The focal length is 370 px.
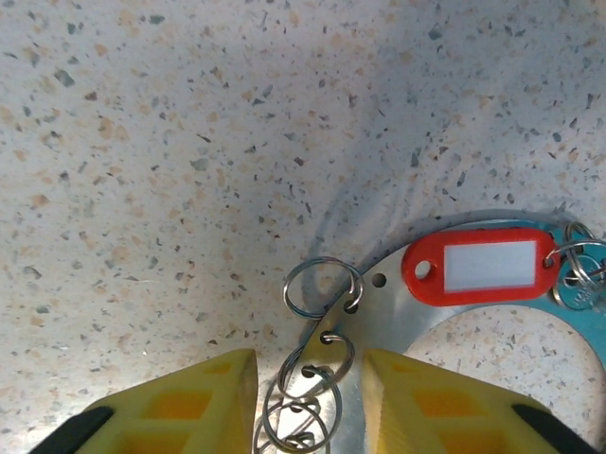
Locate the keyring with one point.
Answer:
(386, 320)

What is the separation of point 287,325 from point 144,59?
84 mm

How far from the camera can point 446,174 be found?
11.2 cm

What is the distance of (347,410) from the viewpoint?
0.115 meters

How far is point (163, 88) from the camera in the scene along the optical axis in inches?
3.88

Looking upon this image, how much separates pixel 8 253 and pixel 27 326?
20 mm

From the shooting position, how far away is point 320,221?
108 mm

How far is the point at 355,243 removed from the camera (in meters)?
0.110

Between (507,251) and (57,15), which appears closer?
(57,15)

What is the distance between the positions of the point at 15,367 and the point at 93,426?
62 mm

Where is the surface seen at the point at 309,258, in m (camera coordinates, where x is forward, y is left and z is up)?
(0.109, -0.001, -0.008)

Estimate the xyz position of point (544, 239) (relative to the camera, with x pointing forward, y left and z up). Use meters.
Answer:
(0.117, -0.077, -0.003)

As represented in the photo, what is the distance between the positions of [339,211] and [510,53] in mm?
71

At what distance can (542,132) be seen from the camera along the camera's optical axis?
11.5 cm

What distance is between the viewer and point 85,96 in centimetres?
9.6

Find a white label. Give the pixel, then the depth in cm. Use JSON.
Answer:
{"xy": [481, 266], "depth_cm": 11.5}

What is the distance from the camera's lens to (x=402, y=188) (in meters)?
0.110
